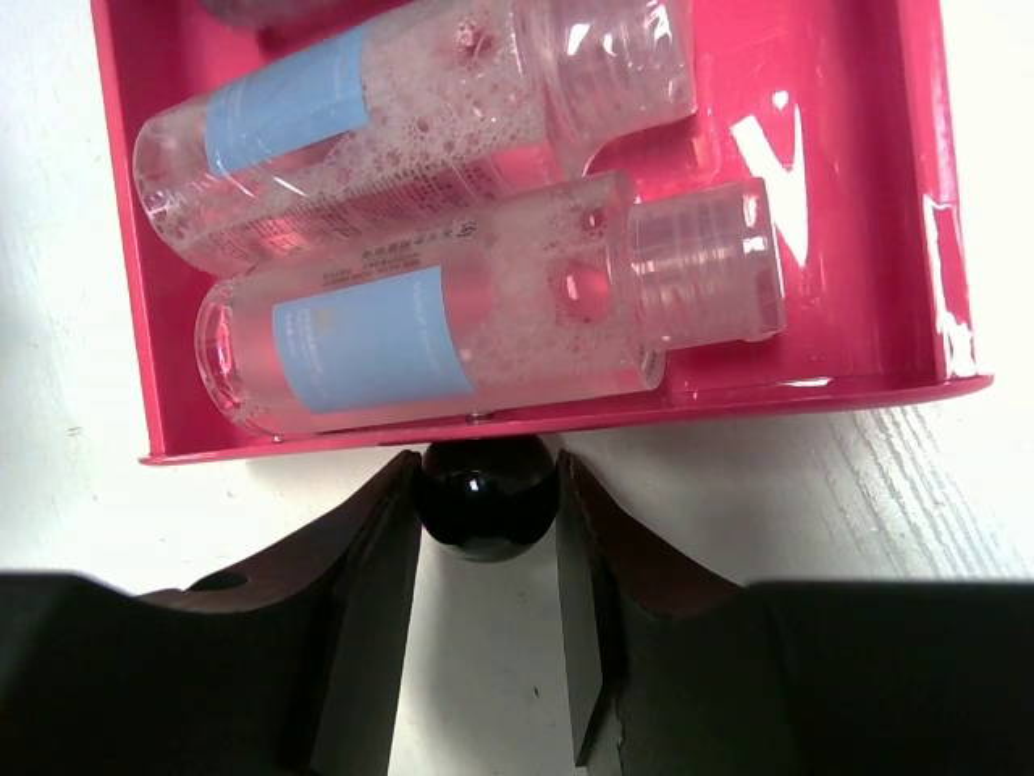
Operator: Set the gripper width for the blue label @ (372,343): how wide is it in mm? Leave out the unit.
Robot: 22
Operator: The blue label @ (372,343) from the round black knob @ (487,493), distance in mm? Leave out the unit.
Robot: 35
